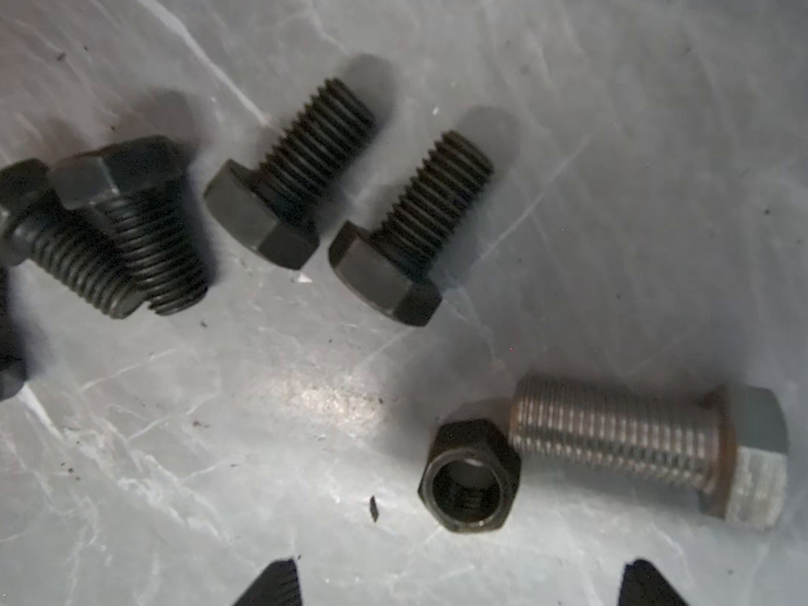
1. Looking from the camera, should the label 'the silver bolt at pixel (718, 447) is on the left of the black nut at pixel (467, 508)' be rejected?
yes
2. In the camera image, is it false that the silver bolt at pixel (718, 447) isn't on the black nut at pixel (467, 508)'s right?
yes
